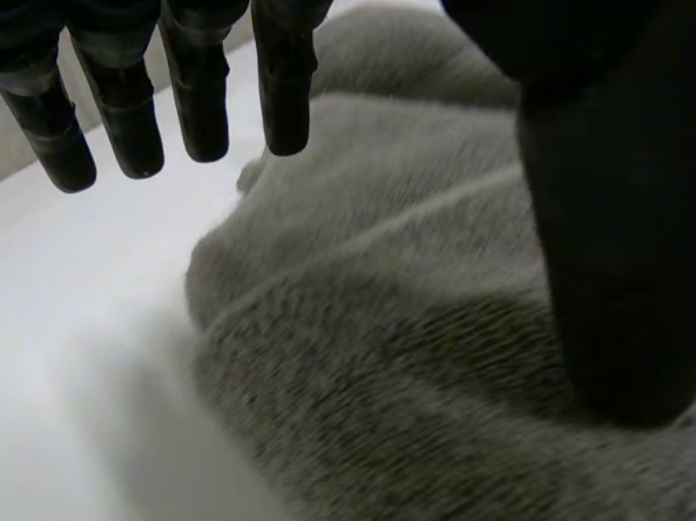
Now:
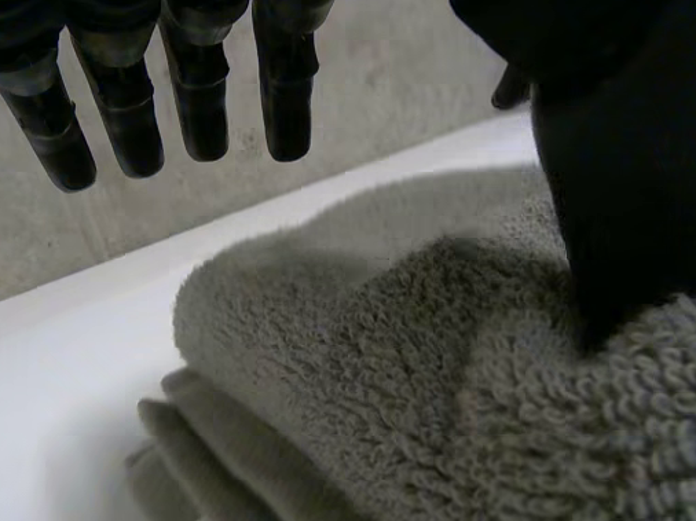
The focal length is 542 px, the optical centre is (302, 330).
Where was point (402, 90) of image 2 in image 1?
out of view
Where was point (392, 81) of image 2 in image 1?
out of view
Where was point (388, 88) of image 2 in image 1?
out of view
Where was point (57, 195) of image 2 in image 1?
out of view
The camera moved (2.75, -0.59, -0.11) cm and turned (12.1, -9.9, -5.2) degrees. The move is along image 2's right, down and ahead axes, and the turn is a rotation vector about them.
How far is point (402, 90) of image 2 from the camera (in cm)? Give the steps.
Same point in image 1: out of view, so can't triangulate
Depth by eye ≈ 73.3 cm
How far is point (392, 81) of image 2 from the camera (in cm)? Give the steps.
Same point in image 1: out of view, so can't triangulate
Depth by eye ≈ 72.3 cm
